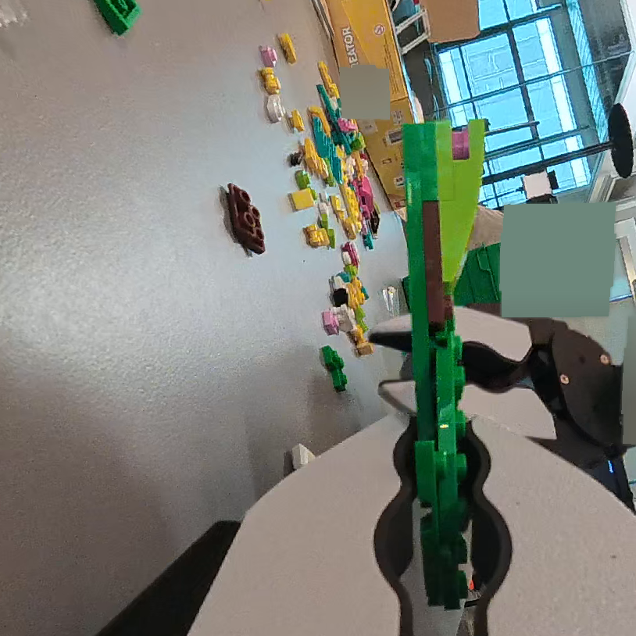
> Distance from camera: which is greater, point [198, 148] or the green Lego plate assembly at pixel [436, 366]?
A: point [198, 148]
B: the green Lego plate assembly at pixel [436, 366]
A
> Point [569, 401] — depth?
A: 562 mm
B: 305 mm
B
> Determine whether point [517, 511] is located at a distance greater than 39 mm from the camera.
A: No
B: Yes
B
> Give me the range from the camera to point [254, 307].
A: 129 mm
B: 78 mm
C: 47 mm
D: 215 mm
D
